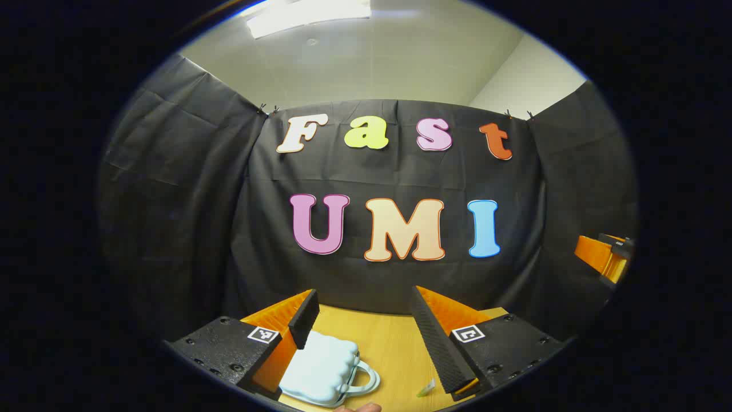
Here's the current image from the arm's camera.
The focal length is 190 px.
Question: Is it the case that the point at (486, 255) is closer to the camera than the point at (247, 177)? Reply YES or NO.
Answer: YES.

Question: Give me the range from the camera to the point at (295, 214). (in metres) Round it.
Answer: 0.74

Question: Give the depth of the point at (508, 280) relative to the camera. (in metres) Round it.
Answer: 0.59

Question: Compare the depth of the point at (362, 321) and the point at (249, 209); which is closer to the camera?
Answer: point at (362, 321)

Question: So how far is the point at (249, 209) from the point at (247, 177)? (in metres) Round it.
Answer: 0.22

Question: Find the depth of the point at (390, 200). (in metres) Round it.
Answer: 0.70

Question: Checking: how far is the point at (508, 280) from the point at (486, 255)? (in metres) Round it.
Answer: 0.20

